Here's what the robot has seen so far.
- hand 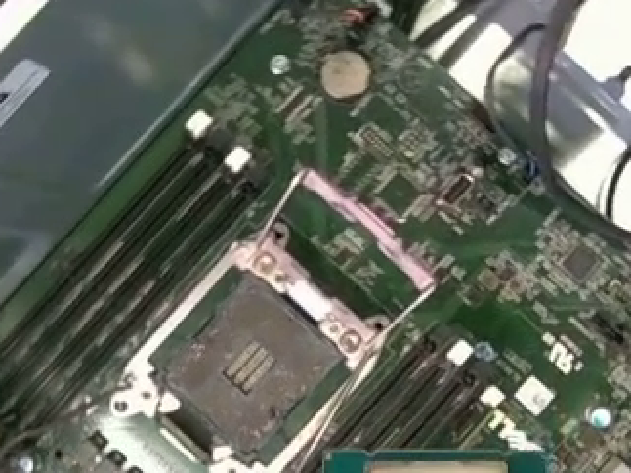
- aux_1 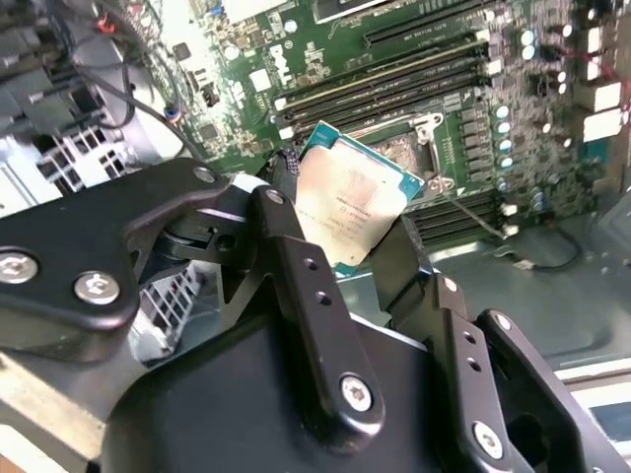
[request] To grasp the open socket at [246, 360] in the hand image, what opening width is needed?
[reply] 7.6 centimeters
